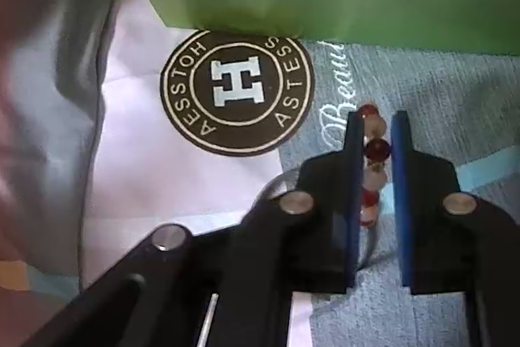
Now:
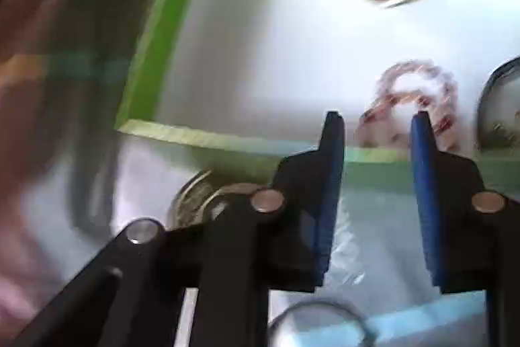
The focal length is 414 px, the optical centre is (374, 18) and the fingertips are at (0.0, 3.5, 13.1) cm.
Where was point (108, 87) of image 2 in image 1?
out of view
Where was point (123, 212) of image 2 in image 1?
[116, 75]
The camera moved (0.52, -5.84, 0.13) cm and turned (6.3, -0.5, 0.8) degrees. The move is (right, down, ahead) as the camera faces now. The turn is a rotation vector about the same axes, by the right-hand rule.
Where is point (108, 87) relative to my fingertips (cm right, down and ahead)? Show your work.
In image 1: out of view, so can't triangulate
Estimated depth ~ 22.2 cm
Right of the camera ~ -17.0 cm
Down from the camera ~ 4.5 cm
Offset = (right, down, depth) - fingertips = (-17.0, 4.5, 22.2) - (0.0, 3.5, 13.1) = (-17.0, 1.0, 9.1) cm
Between the fingers? no
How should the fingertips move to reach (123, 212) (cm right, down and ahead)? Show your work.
In image 1: (116, 75)
Lens distortion: too large to triangulate
Estimated depth ~ 18.9 cm
Right of the camera ~ -14.6 cm
Down from the camera ~ 11.3 cm
Offset = (right, down, depth) - fingertips = (-14.6, 11.3, 18.9) - (0.0, 3.5, 13.1) = (-14.6, 7.8, 5.8) cm
Between the fingers? no
